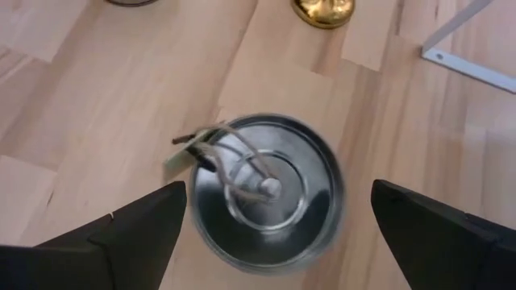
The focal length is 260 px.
<question>Side offset from my fingertips to the silver candle holder near 262,189?</question>
<answer>0.7 cm to the left.</answer>
<question>How far in front of the end effector tip, along its axis, is the silver candle holder near 262,189?</question>
<answer>That'd be 1.5 cm.</answer>
